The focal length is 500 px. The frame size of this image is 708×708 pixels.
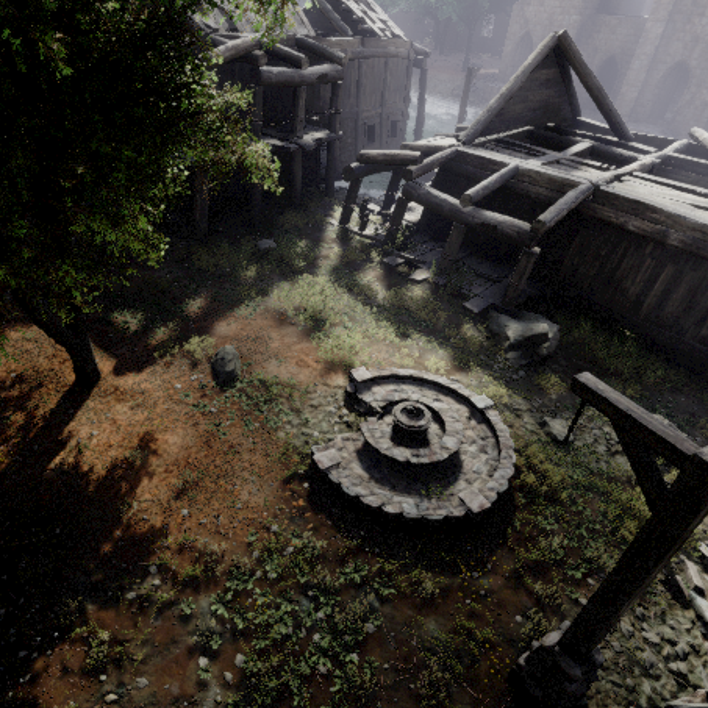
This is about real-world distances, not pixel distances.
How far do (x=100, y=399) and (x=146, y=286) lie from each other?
15.4ft

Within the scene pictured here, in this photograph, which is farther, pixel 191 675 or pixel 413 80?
pixel 413 80

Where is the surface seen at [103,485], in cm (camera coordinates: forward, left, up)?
(876, 461, -241)

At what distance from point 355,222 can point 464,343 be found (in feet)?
23.9

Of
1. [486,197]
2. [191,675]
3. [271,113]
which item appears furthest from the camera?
[271,113]

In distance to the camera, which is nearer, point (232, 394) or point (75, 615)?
point (75, 615)

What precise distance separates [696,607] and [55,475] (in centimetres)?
1120

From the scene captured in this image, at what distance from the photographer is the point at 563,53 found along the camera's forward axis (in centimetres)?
1833

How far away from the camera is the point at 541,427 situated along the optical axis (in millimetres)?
11784

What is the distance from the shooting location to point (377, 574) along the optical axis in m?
8.35

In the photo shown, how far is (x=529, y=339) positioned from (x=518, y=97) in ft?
33.5

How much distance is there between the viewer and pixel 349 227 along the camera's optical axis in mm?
18430

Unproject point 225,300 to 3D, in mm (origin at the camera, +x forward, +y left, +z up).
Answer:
(14055, 3732, 1530)

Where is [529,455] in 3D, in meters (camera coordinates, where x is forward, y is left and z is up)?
(10.85, -3.57, -2.11)

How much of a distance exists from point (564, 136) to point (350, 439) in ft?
50.1

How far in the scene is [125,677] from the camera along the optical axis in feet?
21.5

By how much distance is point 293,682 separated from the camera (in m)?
6.86

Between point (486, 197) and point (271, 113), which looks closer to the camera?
point (486, 197)

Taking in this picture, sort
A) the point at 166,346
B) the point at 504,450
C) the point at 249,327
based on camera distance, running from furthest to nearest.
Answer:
1. the point at 249,327
2. the point at 166,346
3. the point at 504,450

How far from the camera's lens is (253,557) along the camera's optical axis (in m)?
8.04

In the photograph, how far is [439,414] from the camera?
1056cm

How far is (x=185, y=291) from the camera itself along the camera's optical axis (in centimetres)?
1414

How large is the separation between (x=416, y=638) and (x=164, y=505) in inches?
184
